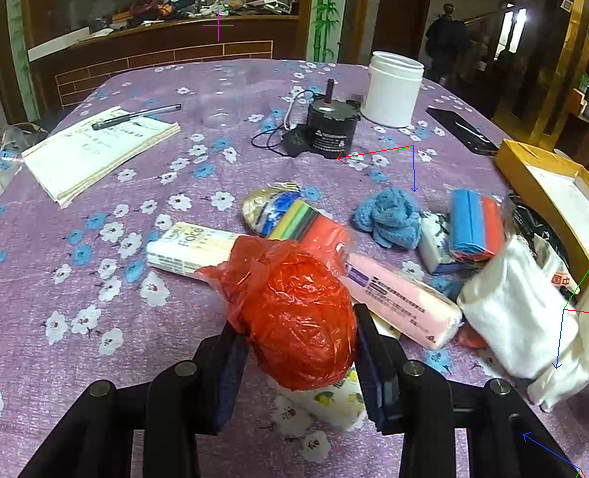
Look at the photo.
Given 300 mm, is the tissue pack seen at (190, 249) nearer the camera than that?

yes

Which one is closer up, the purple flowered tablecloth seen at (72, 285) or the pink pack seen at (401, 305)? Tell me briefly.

The pink pack is nearer the lens.

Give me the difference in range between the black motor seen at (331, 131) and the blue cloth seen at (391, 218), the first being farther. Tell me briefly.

Around 92 mm, I think.

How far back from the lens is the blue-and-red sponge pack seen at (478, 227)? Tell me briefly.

210 mm from the camera.

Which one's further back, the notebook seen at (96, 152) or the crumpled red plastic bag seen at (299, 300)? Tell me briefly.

That would be the notebook.

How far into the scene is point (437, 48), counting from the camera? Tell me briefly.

Its depth is about 2488 mm.

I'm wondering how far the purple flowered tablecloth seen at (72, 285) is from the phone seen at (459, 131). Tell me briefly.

582 mm

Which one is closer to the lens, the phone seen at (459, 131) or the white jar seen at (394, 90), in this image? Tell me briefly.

the white jar

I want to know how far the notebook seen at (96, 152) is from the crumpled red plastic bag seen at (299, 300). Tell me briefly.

Looks like 356 mm.

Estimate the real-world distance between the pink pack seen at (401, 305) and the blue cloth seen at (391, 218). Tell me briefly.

Roughly 89 mm.

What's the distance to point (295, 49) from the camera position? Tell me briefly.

Maybe 1092 mm.

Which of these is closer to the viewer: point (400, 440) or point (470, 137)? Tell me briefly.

Point (400, 440) is nearer.

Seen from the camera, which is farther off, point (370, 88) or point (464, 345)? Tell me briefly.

Point (370, 88) is more distant.

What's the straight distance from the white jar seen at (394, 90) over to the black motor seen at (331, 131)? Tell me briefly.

Looks like 158 mm.

